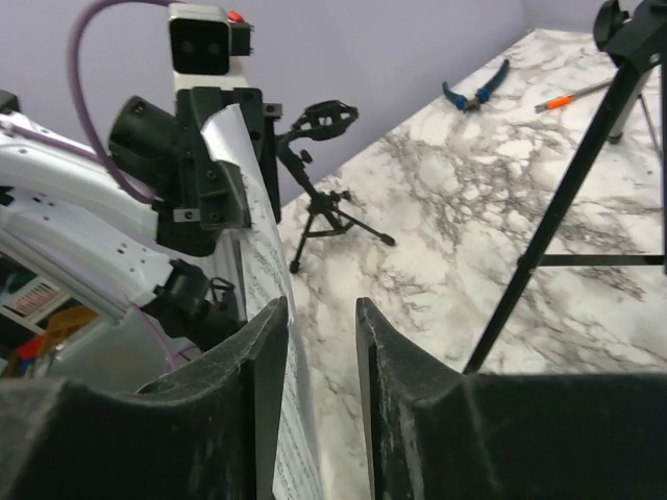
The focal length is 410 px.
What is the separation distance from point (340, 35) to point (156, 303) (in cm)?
55.0

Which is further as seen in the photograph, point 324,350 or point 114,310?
point 114,310

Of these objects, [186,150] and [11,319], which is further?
[11,319]

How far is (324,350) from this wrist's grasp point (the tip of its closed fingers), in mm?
389

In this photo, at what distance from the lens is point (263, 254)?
22.8 cm

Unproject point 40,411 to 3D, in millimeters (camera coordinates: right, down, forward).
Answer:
(-30, 16, 41)

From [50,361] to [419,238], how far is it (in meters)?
0.861

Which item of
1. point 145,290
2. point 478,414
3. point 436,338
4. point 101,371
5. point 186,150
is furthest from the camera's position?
point 101,371

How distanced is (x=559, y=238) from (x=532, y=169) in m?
0.132

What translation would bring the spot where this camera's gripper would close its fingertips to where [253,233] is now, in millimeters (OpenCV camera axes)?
(-41, -30, 82)

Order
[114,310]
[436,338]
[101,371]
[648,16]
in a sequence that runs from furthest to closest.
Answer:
[114,310] → [101,371] → [436,338] → [648,16]

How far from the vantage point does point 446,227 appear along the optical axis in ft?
1.824

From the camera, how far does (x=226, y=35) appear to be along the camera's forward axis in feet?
0.939

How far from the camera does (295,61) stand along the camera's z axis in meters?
0.726

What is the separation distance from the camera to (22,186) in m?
0.403

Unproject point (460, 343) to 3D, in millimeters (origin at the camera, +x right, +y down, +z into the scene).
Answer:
(131, 96, 434)

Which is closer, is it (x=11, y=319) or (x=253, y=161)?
(x=253, y=161)

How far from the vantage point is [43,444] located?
41mm

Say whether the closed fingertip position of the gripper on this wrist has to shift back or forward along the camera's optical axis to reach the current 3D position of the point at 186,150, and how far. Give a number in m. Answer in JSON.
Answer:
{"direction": "forward", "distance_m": 0.143}

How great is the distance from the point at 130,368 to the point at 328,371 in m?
0.426

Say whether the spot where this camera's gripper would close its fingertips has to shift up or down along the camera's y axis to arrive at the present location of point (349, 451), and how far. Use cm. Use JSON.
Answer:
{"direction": "down", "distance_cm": 18.5}

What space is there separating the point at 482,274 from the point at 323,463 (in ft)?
0.894

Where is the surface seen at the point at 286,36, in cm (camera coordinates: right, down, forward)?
(-8.8, -37.4, 70.1)

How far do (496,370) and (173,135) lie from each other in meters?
0.370

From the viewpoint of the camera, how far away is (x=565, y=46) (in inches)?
27.19

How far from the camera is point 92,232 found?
1.599 feet

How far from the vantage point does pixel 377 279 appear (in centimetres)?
56.0
